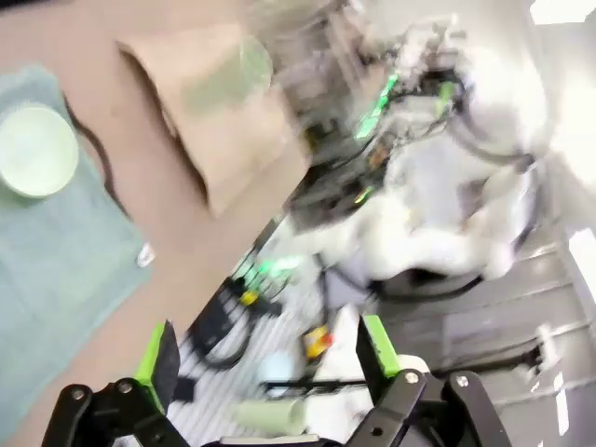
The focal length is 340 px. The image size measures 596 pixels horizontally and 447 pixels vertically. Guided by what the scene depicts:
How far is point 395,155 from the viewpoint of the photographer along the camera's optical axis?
267.8 centimetres

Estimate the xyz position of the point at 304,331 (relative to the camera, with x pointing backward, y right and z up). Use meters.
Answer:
(-1.104, 0.043, -0.342)

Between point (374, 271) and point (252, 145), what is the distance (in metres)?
0.43

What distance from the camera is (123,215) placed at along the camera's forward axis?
0.44 meters

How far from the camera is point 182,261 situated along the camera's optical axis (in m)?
0.55

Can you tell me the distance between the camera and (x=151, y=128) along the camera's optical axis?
53.7 cm

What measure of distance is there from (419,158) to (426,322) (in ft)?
6.55

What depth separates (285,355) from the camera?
980 millimetres

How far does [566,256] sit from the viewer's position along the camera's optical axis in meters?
2.98

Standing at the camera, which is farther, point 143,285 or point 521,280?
point 521,280

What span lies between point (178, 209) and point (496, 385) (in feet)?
10.17

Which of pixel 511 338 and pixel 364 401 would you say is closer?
pixel 364 401

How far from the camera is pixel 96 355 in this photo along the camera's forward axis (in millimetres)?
371

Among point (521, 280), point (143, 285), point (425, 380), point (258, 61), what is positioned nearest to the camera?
point (425, 380)

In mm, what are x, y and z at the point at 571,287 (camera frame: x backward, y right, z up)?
(-2795, 3115, -632)

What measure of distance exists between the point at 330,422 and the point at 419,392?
107.4 centimetres

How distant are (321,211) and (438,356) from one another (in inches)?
80.75

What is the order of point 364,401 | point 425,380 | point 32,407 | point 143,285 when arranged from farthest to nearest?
point 364,401
point 143,285
point 32,407
point 425,380

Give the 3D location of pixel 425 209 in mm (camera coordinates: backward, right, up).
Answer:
(-2420, 1012, 162)

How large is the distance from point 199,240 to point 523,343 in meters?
3.56

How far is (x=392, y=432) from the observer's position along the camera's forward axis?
0.08 m

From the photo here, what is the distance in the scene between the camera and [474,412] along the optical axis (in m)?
0.08
